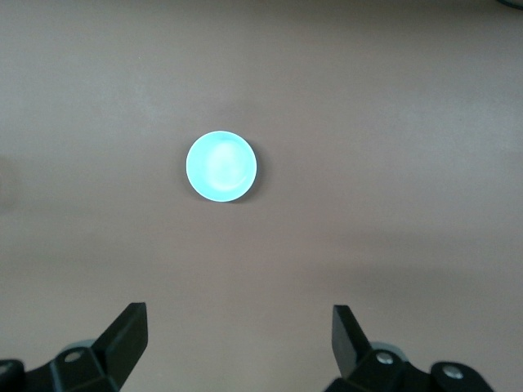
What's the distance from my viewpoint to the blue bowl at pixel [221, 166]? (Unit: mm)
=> About 577 millimetres
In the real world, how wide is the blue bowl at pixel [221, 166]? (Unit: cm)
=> About 12.2 centimetres
